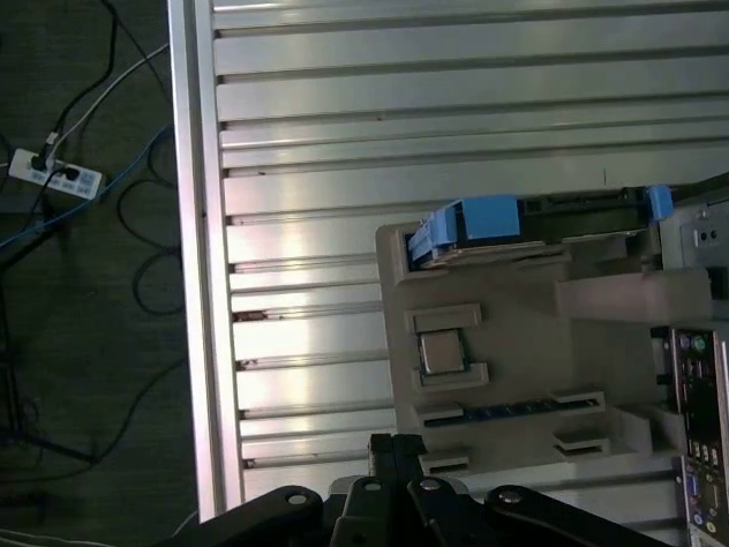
Q1. Depth reading at the memory stick at (517, 410)?
A: 0.352 meters
B: 0.231 meters
A1. A

Q2. Determine whether the surface at (15, 368) or the surface at (423, 184) is closer to the camera.
A: the surface at (15, 368)
B: the surface at (423, 184)
A2. B

Q3. What is the distance between the camera and the small square silver chip at (438, 356)?
A: 0.116 meters
B: 0.630 meters
C: 0.204 meters
D: 0.358 meters
A3. D

Q4. Please give distance of the memory stick at (517, 410) from the surface at (577, 58).
A: 0.653 meters
B: 1.413 meters
C: 3.056 meters
D: 0.302 meters
A4. D

Q5. depth of the surface at (172, 21)
A: 0.621 meters
B: 0.240 meters
C: 0.386 meters
D: 0.999 meters
A5. C

Q6. Give the depth of the surface at (547, 386) relative to the camera.
A: 0.369 meters
B: 0.211 meters
A6. A

